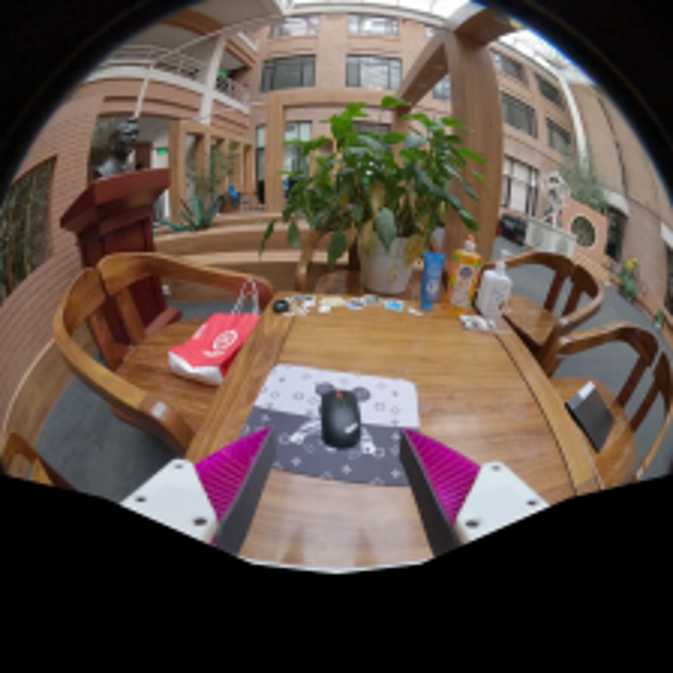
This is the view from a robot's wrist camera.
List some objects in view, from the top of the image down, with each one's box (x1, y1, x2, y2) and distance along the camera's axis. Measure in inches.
potted green plant: [282, 102, 484, 294], 36.9 in
orange bottle: [445, 234, 481, 315], 25.6 in
blue tube: [421, 252, 445, 312], 24.7 in
wooden chair: [54, 252, 273, 457], 24.7 in
wooden chair: [505, 252, 604, 367], 40.5 in
white pump bottle: [478, 258, 511, 318], 25.3 in
red shopping bag: [168, 282, 258, 385], 28.7 in
gray mouse pad: [240, 367, 421, 487], 15.7 in
black computer mouse: [321, 391, 361, 448], 13.2 in

